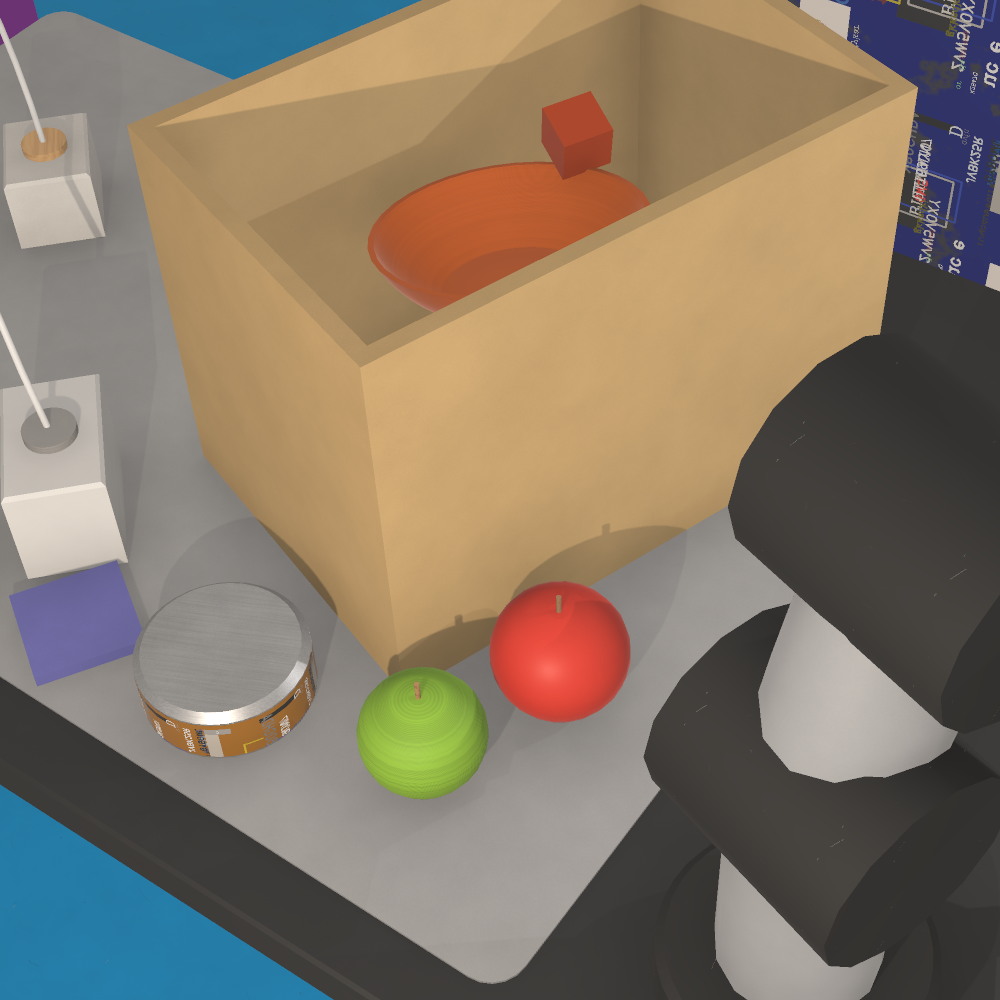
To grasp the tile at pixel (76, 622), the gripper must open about 5.6 cm.
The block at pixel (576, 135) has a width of 3.5 cm.
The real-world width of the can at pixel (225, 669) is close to 8.3 cm.
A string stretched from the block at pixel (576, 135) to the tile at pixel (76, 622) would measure 34.8 cm.
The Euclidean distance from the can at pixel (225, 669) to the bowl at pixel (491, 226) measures 26.7 cm.
